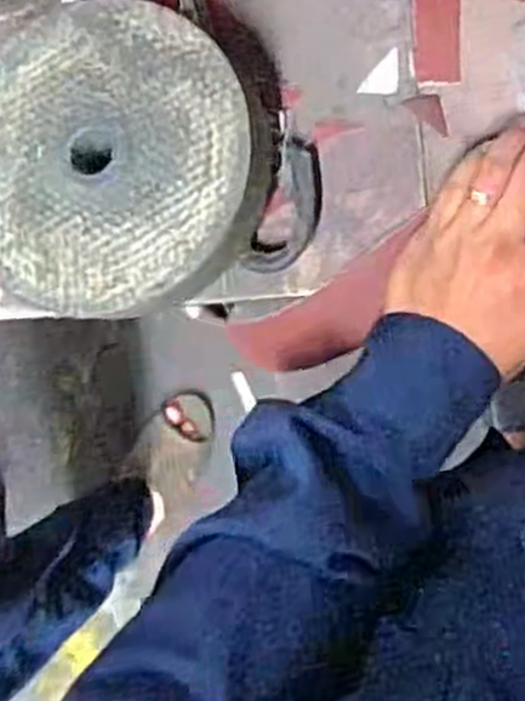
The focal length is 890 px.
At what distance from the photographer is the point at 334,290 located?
0.508m

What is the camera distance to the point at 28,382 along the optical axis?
1.515m

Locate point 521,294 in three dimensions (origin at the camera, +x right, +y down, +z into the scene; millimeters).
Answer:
(131, -28, 440)

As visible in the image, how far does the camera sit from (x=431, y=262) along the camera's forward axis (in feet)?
1.506

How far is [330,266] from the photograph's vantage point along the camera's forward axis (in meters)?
0.503

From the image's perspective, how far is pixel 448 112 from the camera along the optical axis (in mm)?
488

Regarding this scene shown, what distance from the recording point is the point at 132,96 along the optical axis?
46.4 centimetres

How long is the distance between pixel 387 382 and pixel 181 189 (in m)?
0.143

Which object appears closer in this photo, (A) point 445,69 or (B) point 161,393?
(A) point 445,69

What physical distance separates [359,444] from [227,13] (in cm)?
25.9

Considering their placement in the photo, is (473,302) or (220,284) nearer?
(473,302)

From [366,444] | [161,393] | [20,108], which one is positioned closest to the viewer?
[366,444]

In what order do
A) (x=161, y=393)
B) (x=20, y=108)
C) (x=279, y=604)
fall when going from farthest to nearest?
(x=161, y=393), (x=20, y=108), (x=279, y=604)

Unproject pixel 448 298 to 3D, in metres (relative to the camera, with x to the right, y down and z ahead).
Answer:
(0.094, -0.026, 0.446)

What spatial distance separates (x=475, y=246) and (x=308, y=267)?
103 millimetres

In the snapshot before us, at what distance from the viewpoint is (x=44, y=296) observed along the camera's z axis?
0.480 metres

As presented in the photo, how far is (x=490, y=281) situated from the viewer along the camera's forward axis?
434 millimetres

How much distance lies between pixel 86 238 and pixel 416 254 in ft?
0.562

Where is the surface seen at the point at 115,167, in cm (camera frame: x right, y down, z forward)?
(-7.5, -9.5, 46.8)

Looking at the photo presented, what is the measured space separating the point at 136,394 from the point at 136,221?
3.534ft

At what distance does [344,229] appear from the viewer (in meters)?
0.499

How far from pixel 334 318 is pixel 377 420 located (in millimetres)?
94
